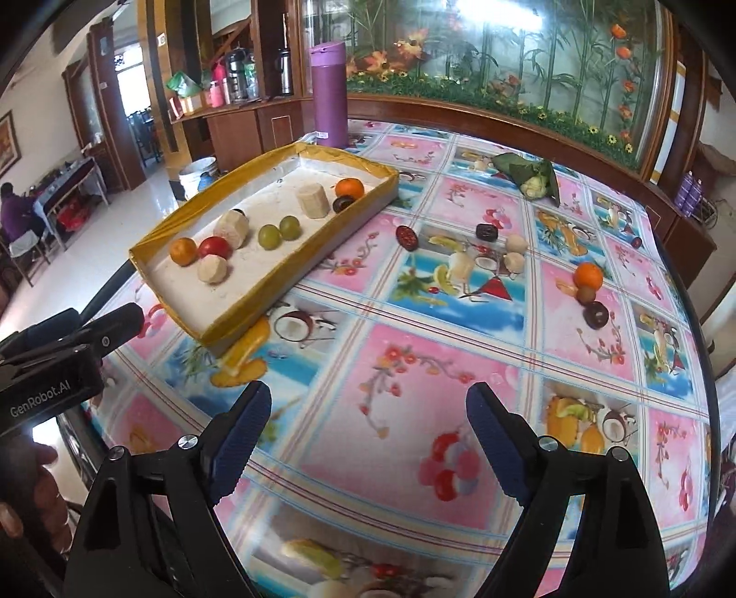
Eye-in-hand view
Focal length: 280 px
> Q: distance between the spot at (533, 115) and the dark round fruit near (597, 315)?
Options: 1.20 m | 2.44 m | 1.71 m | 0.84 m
1.20 m
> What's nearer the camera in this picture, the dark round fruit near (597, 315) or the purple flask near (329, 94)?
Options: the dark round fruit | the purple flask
the dark round fruit
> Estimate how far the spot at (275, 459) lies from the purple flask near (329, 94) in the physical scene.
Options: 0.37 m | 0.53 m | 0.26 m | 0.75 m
0.53 m
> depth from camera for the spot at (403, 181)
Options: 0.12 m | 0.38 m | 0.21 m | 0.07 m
0.38 m
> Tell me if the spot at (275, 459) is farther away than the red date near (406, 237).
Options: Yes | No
No
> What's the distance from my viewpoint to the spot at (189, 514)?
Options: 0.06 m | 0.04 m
0.04 m
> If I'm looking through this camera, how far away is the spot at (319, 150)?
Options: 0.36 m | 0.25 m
0.36 m
